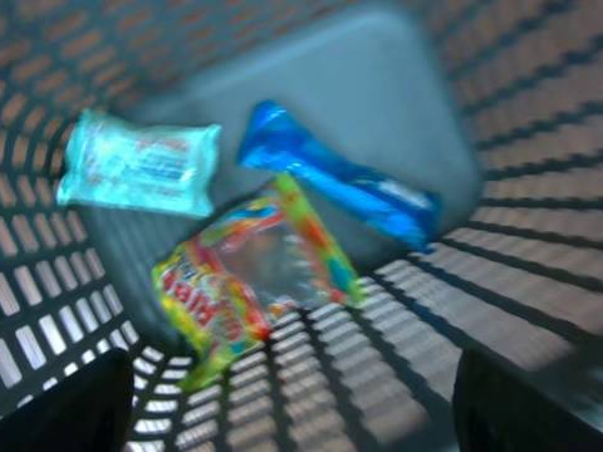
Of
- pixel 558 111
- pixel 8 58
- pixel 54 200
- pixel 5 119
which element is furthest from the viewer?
pixel 54 200

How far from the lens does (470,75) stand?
1.184ft

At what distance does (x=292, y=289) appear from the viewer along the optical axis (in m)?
0.35

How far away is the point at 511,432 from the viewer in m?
0.07

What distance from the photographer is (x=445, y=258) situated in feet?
1.11

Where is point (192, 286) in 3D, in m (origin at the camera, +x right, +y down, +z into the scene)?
(-0.094, 0.053, 0.351)

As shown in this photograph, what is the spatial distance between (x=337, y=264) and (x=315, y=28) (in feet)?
0.70

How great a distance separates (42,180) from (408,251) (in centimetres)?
32.0

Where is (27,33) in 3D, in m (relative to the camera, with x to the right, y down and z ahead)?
(-0.163, -0.114, 0.234)

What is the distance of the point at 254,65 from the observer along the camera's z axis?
0.37m

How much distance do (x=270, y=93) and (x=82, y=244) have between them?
21.4 cm

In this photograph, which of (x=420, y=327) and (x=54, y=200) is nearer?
(x=420, y=327)

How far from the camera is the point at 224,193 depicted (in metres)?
0.37

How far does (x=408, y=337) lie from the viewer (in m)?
0.26

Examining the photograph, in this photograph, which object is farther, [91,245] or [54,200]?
[91,245]

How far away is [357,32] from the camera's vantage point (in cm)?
38.0

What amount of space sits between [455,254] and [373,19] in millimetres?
227

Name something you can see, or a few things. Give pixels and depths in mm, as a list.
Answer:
- blue packet [343,188]: 361 mm
- teal packet [137,160]: 341 mm
- yellow-edged packet [249,271]: 349 mm
